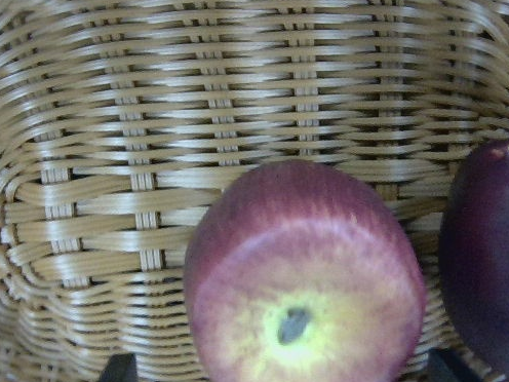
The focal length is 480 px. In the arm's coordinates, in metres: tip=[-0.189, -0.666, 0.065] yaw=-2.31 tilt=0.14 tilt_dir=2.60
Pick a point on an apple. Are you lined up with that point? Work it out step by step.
Apple: pixel (305, 284)
Where the gripper would land: (279, 361)
Offset right in the picture ≈ 0.006 m
Offset up in the picture ≈ 0.038 m
Picture right, in the arm's axes = (cos(yaw), sin(yaw)) = (cos(-2.31), sin(-2.31)) = (-0.674, -0.739)
Picture up, in the arm's axes = (-sin(yaw), cos(yaw)) = (0.739, -0.674)
Move = offset right × picture right + offset up × picture up = 0.006 × (-0.674, -0.739) + 0.038 × (0.739, -0.674) = (0.024, -0.030) m
Target = tip + move = (-0.189, -0.666) + (0.024, -0.030) = (-0.165, -0.696) m
Length of the move = √(0.024² + (-0.030)²) = 0.038 m
Lined up (within 0.02 m)? 0.038 ≥ 0.02, so no
